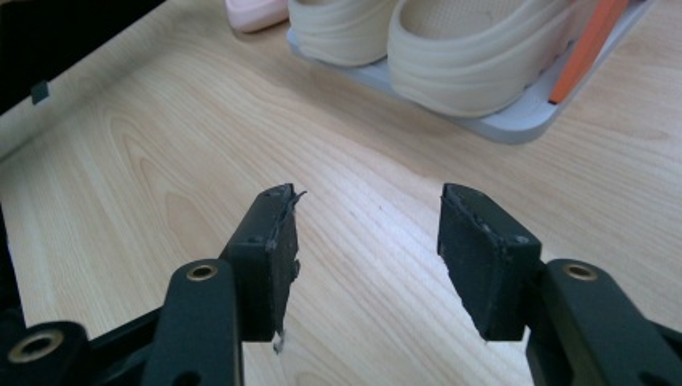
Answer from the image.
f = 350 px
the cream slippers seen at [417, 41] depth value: 7.4 inches
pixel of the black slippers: not in the image
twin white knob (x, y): can't see any twin white knob
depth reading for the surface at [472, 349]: 6.3 inches
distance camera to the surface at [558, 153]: 7.9 inches
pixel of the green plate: not in the image
